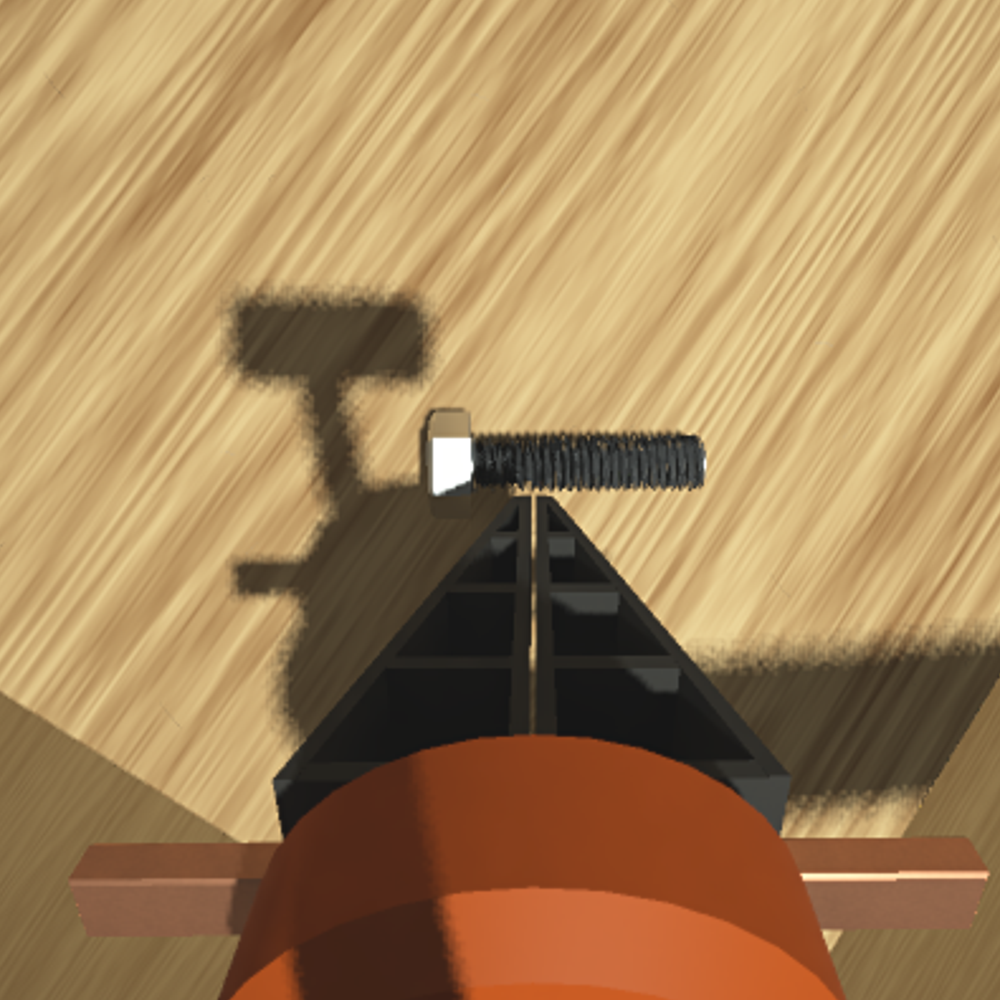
Q1. How far are the pincers' tips from the bolt, in centimetres?
A1. It measures 5.4 cm.

Q2. How far ahead, along the approach direction, is the spot at (186,350) from the gripper fingers, in centimetres?
A2. 8.1 cm or so.

Q3. Is the spot at (186,350) higher or lower than the gripper's aim point in the wrist camera, and by what distance, in centimetres?
A3. Jog 2.4 cm up.

Q4. How far forward until the jaws are level with the spot at (732,454), in centimetres?
A4. About 7.9 cm.

Q5. Compared with the jaws, is the spot at (732,454) on the left or the right?
A5. From what I can see, right.

Q6. Say whether the arm needs to shift left or right to align with the spot at (186,350).
A6. left

